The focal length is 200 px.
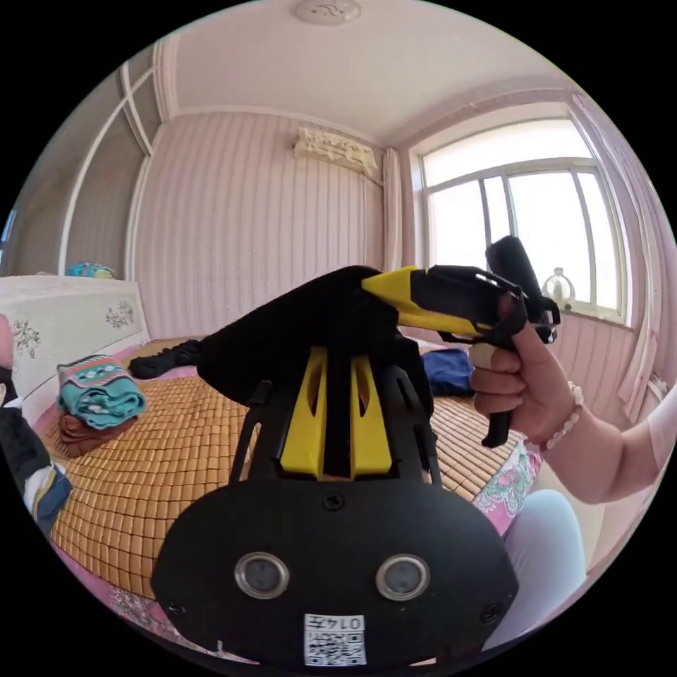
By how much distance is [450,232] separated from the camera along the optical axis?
92.48 inches

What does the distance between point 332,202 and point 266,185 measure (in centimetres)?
99.0

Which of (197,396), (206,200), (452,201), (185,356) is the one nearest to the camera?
(197,396)

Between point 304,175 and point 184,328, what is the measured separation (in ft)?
8.719

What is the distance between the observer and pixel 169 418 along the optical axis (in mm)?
581

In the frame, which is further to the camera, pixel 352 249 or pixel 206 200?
pixel 352 249

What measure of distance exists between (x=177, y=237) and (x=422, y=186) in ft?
12.064

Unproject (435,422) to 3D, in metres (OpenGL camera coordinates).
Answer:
(0.344, -0.282, -0.656)

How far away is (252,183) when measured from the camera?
1938 mm

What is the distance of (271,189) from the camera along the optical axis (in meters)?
2.081

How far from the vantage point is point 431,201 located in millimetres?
2477

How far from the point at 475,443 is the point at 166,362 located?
5.607 feet

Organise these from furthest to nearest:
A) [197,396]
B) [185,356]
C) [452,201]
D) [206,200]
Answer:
[452,201], [206,200], [185,356], [197,396]

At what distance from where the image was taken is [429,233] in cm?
257.4

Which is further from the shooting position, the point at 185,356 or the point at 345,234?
the point at 345,234

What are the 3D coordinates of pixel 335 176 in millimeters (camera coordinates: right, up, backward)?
(-103, 2584, -2381)

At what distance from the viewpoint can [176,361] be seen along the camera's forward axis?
109.5 cm

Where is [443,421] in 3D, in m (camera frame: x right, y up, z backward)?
(0.380, -0.282, -0.661)

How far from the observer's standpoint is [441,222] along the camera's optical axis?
96.27 inches

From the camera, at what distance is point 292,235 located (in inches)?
94.71

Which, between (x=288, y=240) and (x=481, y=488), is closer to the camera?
(x=481, y=488)

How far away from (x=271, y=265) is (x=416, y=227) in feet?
7.197

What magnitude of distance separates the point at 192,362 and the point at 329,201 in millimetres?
2736
